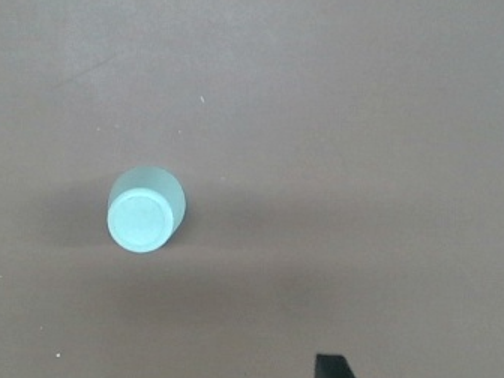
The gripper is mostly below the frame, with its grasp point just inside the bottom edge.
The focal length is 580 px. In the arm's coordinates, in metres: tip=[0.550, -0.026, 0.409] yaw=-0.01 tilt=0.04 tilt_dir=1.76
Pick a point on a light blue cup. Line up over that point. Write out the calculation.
Light blue cup: at (146, 203)
Spot straight below the gripper: (176, 192)
Offset right in the image ~ -0.024 m
Offset up in the image ~ -0.003 m
Image right, in the arm's axes = (cos(yaw), sin(yaw)) = (cos(-0.01), sin(-0.01)) = (1.000, -0.010)
Image up, in the arm's axes = (-sin(yaw), cos(yaw)) = (0.010, 1.000)
Move = offset right * image right + offset up * image up = -0.024 * (1.000, -0.010) + (-0.003) * (0.010, 1.000) = (-0.024, -0.003) m
New position = tip + move = (0.550, -0.026) + (-0.024, -0.003) = (0.526, -0.029) m
Length of the move = sqrt((-0.024)**2 + (-0.003)**2) = 0.024 m
Lined up to begin with (within 0.02 m)? 0.024 >= 0.02, so no
